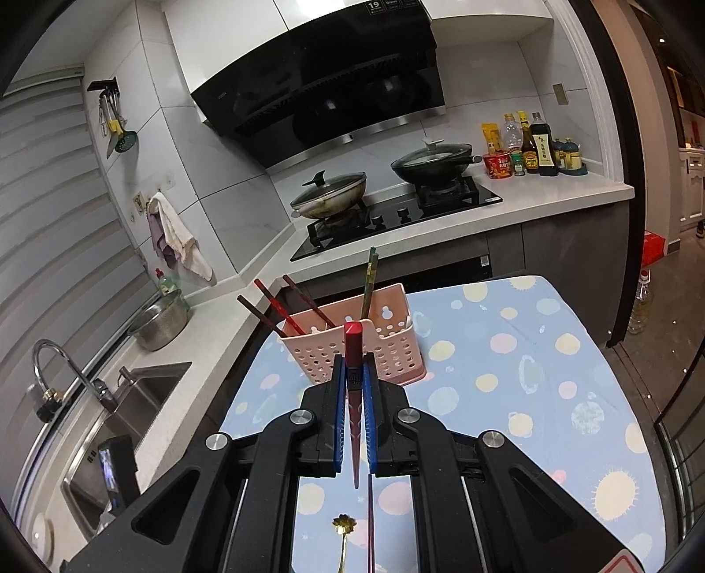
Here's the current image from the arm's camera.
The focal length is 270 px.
<question>camera to the surface at (312, 326) distance pls
A: 42.9 cm
B: 127.2 cm
C: 88.6 cm
D: 61.7 cm</question>
<answer>A</answer>
<question>Tell me how far it is between the red chopstick @ (353, 348) and the surface at (440, 249).
A: 146.8 cm
B: 71.5 cm
C: 301.4 cm</question>
<answer>B</answer>
<question>Which lies at the greater depth: the red chopstick @ (353, 348) or the surface at (307, 109)?
A: the red chopstick @ (353, 348)
B: the surface at (307, 109)</question>
<answer>B</answer>
<question>Work out how far the surface at (484, 108) is from the camera's viewpoint.
A: 93.3 cm
B: 196.1 cm
C: 284.3 cm
D: 135.2 cm</question>
<answer>A</answer>
<question>What's the distance to the surface at (274, 340) from the camera position?
A: 36.9 cm
B: 117.2 cm
C: 65.8 cm</question>
<answer>C</answer>
<question>How far does the surface at (150, 269) lie from the point of view of this shot?
A: 59.6 cm
B: 94.5 cm</question>
<answer>B</answer>
<question>What distance separates the surface at (150, 269) from the surface at (312, 326)?
A: 53.3 cm
B: 28.8 cm
C: 98.6 cm
D: 15.6 cm</question>
<answer>C</answer>
<question>Depth estimate for the surface at (465, 408), please.
A: 32.9 cm
B: 9.0 cm
C: 17.2 cm
D: 62.8 cm</question>
<answer>A</answer>
